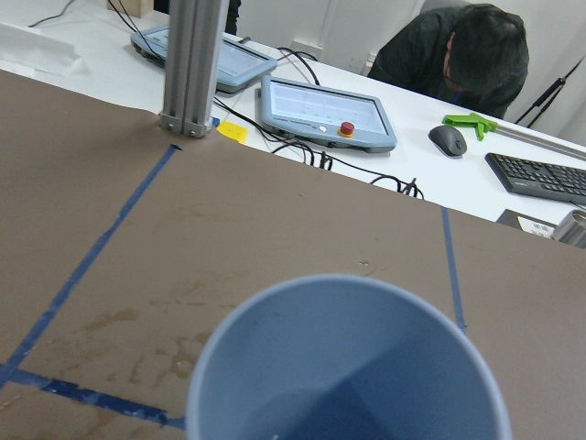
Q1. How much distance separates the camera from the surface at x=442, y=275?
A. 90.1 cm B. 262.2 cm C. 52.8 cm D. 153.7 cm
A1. C. 52.8 cm

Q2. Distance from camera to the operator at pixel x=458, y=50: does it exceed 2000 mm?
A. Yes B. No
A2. B. No

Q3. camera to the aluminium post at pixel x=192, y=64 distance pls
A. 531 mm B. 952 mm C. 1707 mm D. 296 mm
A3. A. 531 mm

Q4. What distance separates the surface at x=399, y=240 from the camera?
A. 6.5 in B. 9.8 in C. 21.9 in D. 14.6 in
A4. C. 21.9 in

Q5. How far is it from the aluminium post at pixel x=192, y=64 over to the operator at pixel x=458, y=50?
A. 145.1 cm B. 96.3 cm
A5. B. 96.3 cm

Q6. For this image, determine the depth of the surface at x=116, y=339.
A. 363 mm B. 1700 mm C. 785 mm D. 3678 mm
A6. A. 363 mm

